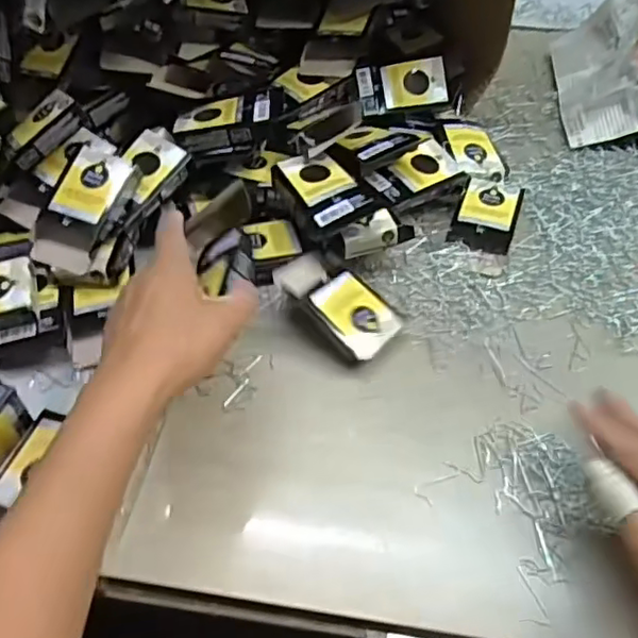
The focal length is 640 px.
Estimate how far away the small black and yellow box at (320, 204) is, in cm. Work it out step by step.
Endpoints: (286, 159), (331, 237)
Actual span ≈ 7.4 cm
Span in the image = √((331 - 286)² + (237 - 159)²) = 90 px
Distance from the camera = focal length · actual span / span in the image = 640 · 7.4 / 90 = 52.6 cm
